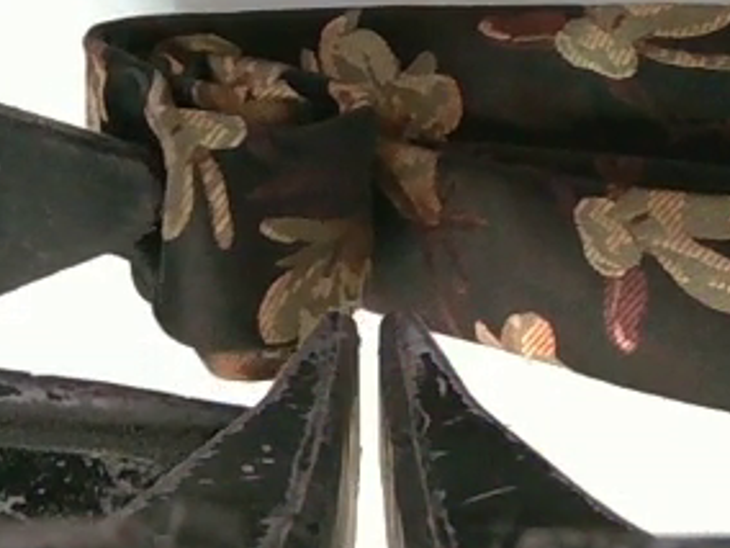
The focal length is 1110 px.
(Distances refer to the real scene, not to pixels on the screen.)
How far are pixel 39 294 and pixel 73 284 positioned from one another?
0.045ft

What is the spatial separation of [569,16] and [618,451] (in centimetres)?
7.5

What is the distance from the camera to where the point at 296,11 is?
18.9cm

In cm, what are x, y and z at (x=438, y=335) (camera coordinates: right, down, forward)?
(1.3, 1.1, 20.2)

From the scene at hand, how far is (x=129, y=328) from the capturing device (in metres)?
0.248

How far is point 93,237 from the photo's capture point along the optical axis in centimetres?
17.4

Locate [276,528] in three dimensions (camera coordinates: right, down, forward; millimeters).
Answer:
(-6, 18, 79)

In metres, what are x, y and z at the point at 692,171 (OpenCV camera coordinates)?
(0.046, -0.015, 0.155)

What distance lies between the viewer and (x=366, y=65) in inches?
7.24

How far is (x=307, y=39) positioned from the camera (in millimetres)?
189

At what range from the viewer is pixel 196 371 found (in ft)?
0.791

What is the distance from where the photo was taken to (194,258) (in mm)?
157

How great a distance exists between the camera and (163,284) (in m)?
0.163

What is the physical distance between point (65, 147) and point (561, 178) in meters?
0.074

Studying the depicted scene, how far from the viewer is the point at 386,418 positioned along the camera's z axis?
110 mm

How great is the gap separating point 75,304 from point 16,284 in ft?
0.262
